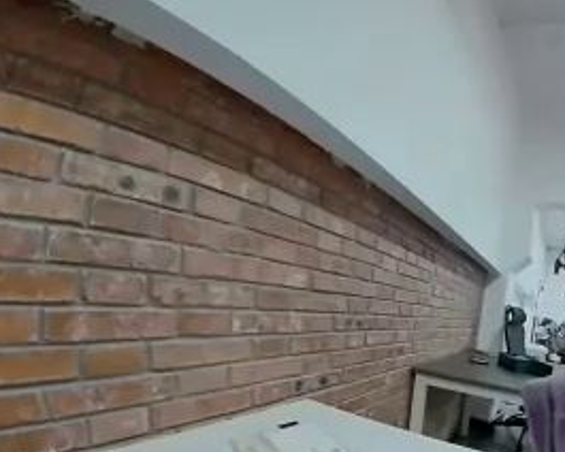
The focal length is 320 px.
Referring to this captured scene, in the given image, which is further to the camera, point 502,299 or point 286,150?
point 502,299

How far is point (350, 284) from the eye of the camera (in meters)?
1.042

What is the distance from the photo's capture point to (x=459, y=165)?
1371 millimetres

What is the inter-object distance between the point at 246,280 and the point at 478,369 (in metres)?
1.337

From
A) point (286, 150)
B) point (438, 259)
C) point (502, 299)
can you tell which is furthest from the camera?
point (502, 299)

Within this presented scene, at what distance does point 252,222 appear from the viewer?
2.638 feet

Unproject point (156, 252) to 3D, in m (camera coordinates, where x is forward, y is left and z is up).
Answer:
(0.653, 0.233, -0.040)

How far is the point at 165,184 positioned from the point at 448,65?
1.197 metres

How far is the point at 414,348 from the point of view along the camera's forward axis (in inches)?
53.80

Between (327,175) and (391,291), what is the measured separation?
1.774ft

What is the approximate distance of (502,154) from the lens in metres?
1.985

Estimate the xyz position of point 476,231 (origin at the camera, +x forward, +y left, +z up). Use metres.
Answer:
(1.616, -1.045, 0.026)

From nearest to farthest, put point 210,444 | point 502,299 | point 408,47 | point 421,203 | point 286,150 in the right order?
point 210,444, point 286,150, point 408,47, point 421,203, point 502,299

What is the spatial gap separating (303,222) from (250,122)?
0.924 feet

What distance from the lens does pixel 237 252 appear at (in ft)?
2.534

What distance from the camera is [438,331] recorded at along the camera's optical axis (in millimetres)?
1576

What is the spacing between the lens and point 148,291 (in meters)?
0.632

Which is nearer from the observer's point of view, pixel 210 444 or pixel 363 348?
pixel 210 444

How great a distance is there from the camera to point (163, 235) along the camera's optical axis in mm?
664

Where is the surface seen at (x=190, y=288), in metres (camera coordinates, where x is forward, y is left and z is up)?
(0.689, 0.185, -0.116)

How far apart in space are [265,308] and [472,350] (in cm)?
187.1

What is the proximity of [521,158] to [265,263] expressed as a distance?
262.7 cm

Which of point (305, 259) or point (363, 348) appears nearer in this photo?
point (305, 259)
